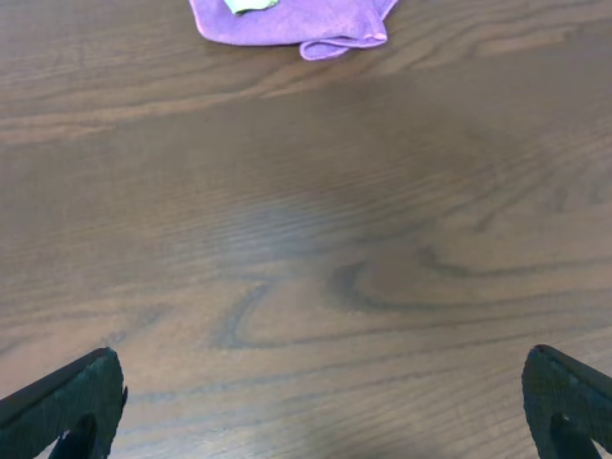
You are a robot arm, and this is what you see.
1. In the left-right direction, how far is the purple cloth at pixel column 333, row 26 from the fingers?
I'd say 1.3cm right.
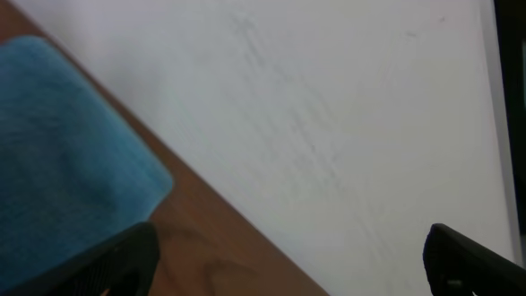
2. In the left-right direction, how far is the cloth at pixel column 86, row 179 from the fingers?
I'd say 12.1cm left.
